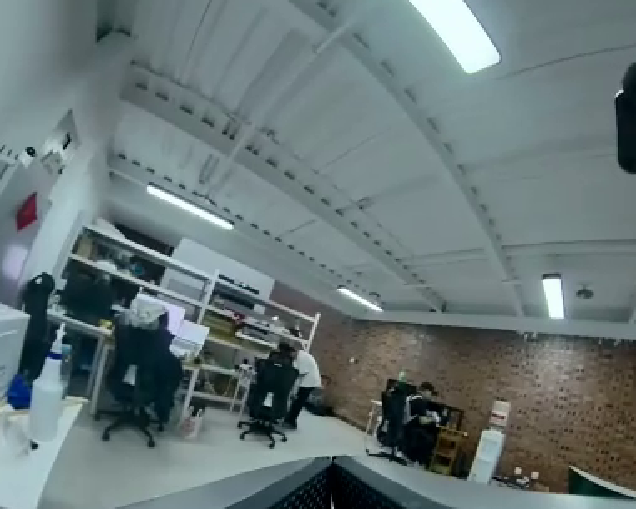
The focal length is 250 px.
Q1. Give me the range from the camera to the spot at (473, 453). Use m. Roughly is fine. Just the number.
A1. 2.66

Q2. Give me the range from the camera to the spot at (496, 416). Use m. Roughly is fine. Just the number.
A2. 2.60

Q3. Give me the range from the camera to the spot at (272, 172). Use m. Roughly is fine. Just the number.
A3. 2.67

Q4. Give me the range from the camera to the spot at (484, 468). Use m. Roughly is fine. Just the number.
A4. 2.20

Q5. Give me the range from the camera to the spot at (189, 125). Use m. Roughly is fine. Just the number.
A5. 2.24

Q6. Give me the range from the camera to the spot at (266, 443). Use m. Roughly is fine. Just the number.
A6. 2.37

